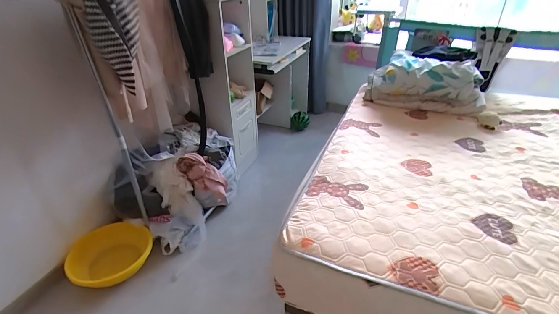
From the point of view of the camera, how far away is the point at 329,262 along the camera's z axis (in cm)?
90.9

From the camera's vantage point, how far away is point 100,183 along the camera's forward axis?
1507mm

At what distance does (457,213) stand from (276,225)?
3.097ft

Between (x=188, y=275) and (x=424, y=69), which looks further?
(x=424, y=69)

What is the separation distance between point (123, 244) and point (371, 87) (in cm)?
160.5

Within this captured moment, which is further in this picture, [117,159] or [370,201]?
[117,159]

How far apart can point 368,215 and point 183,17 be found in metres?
1.128

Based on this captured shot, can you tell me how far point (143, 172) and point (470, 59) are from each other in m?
1.855

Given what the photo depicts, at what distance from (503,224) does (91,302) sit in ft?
5.442

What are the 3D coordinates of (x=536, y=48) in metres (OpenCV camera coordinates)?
(1.636, -0.693, 1.981)

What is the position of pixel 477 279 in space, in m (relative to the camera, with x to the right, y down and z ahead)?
(0.544, 0.336, 0.853)

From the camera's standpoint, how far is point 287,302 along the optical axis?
101.9 centimetres

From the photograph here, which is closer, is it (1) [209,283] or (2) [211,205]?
(1) [209,283]

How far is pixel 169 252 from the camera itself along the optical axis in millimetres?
1577

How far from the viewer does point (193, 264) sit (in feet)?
5.236

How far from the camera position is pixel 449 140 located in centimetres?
146.5

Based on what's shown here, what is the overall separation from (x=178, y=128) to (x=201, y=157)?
0.291 m

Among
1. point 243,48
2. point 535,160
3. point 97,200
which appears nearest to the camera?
point 535,160

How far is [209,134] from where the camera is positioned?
5.804 feet

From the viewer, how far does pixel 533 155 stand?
1384 mm

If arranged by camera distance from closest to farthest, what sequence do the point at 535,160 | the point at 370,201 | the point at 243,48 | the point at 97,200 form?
the point at 370,201, the point at 535,160, the point at 97,200, the point at 243,48

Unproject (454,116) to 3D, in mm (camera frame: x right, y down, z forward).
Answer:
(962, -225, 1707)

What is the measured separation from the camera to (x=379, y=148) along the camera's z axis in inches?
56.35
